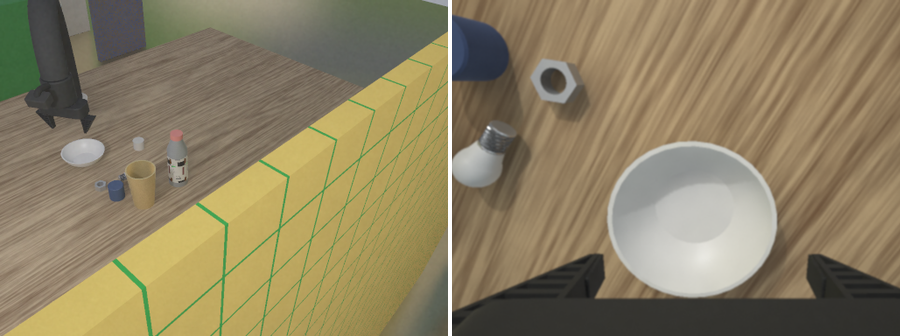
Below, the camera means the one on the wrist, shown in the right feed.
**The bulb: still ahead of the fingertips after they advance 6 cm in the direction they face? Answer yes or no.**
yes

**Sideways move to line up with the bulb, please. Measure in cm.**
left: 14.5 cm

**Based on this wrist cam shot, is the cylinder left of where the TCP is now? Answer yes or no.**
yes

**Should the gripper go up or down in the onboard camera view so it's aimed squarely at the cylinder?**
up

